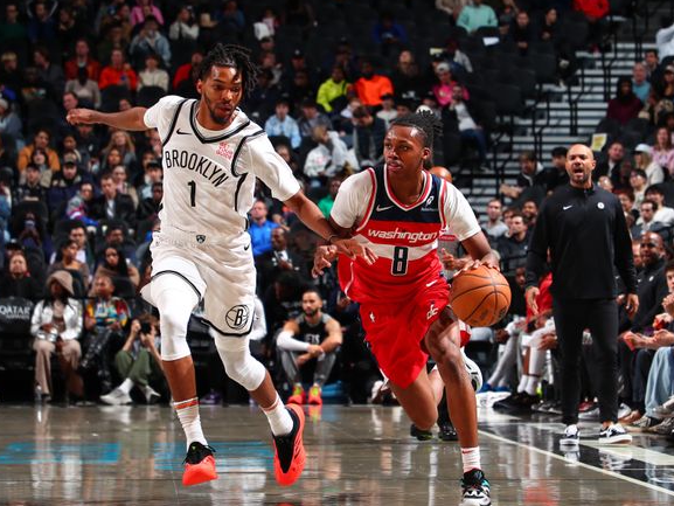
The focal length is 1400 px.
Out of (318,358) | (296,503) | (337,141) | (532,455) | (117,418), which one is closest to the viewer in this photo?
(296,503)

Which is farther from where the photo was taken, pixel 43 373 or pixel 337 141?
pixel 337 141

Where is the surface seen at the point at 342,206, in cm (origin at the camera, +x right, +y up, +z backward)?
(3, 22, -664)

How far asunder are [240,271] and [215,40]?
535 inches

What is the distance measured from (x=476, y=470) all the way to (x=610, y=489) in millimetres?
1094

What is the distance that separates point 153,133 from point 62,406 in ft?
16.3

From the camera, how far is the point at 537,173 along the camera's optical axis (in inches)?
684

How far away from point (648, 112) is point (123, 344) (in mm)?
7665

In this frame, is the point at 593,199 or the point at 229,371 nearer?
the point at 229,371

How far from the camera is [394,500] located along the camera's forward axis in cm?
638

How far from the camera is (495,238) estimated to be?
625 inches

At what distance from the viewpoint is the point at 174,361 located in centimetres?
643

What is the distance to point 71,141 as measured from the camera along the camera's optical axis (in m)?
17.2

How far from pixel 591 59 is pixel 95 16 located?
7.48 meters

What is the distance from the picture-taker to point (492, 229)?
52.5ft

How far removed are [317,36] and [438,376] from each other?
12.2 meters

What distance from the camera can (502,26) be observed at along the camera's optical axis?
2050 cm

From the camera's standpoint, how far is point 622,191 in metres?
15.5

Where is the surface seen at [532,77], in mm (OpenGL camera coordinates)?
(2746, 2467, -19789)

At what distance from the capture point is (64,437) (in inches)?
391

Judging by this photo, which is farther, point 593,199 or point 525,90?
point 525,90

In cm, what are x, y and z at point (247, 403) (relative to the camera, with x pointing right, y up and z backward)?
(-92, -154, -1423)

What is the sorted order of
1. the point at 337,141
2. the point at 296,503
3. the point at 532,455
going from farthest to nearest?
the point at 337,141, the point at 532,455, the point at 296,503
